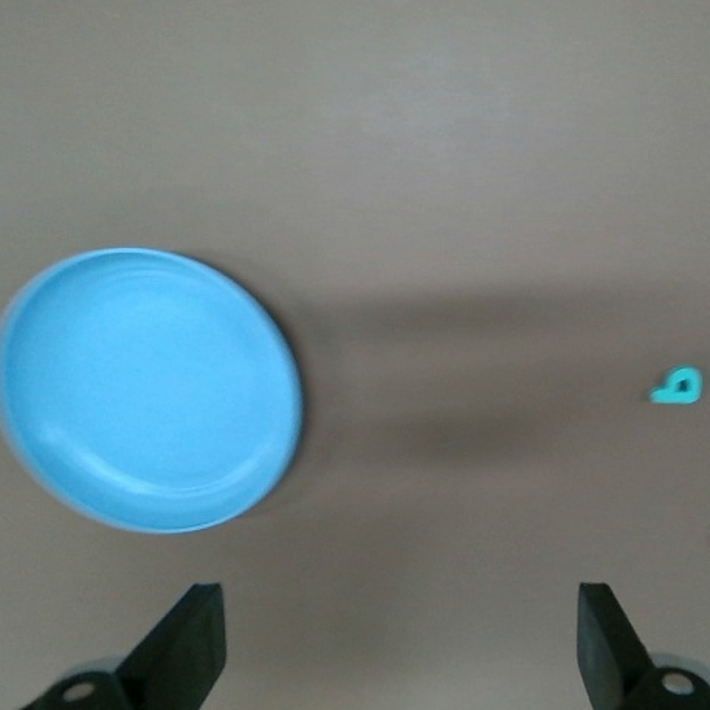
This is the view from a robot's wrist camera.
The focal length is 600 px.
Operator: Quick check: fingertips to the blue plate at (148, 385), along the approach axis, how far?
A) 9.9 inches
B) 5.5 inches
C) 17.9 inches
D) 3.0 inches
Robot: A) 9.9 inches
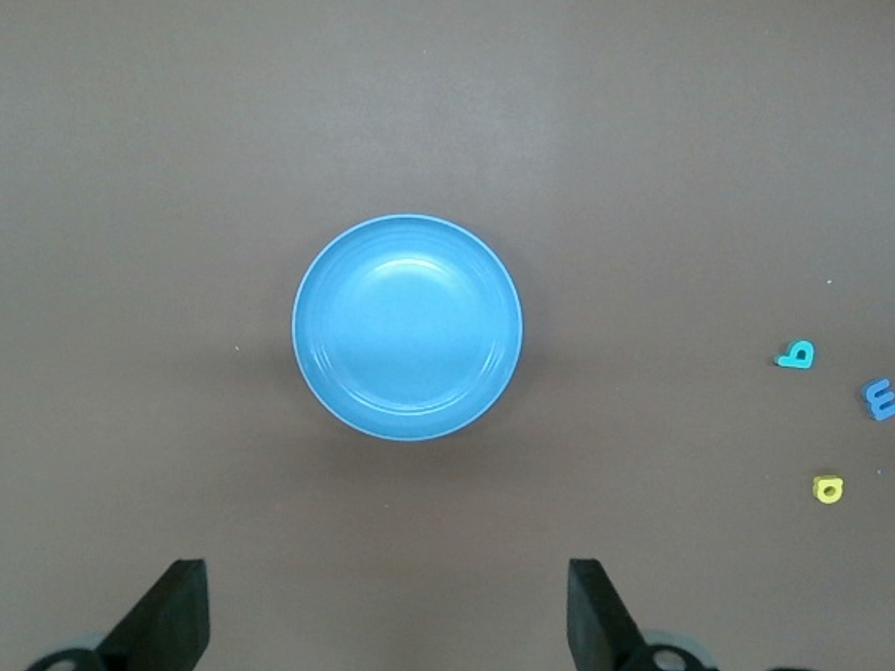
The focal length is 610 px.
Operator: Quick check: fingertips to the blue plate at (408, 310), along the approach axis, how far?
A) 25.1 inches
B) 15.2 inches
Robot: B) 15.2 inches
